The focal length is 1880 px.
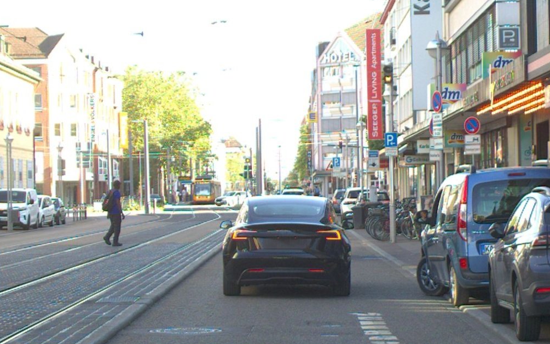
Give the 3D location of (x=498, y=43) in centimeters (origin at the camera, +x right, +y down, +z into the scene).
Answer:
(731, -419, 6147)

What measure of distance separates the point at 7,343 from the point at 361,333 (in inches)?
166

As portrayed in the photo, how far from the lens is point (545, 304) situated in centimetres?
1793

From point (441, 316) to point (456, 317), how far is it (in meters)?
0.33

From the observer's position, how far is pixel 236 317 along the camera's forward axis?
23.0 meters

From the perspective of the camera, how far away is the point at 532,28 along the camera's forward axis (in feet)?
163

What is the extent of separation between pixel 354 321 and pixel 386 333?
6.42 feet

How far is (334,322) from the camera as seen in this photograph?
72.6 ft

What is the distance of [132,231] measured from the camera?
5182cm

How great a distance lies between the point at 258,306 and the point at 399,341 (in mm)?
6071

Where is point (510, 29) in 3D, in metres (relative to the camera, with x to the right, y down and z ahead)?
(7.24, -4.34, 57.67)

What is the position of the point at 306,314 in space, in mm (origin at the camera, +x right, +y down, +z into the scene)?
(405, 1798, 23734)

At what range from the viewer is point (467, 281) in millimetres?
24684

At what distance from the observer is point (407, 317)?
23112 mm

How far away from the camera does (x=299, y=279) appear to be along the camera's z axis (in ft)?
85.0

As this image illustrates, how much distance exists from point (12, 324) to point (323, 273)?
5.91m

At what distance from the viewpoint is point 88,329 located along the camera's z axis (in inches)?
781
